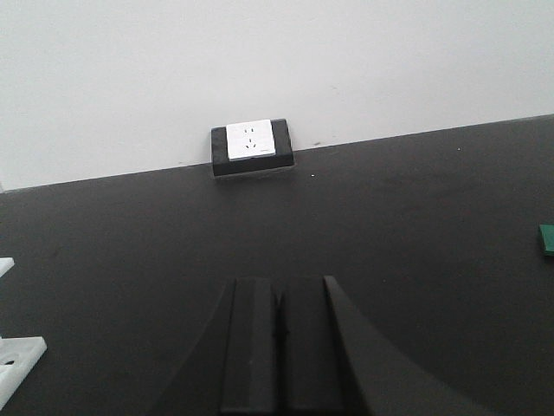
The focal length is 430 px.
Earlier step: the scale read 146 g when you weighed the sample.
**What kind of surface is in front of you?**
A plain black tabletop

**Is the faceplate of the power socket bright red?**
No, it's white.

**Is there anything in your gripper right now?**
No, your gripper isn't holding anything.

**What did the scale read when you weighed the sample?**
146 g

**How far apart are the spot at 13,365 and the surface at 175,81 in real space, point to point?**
about 56 centimetres

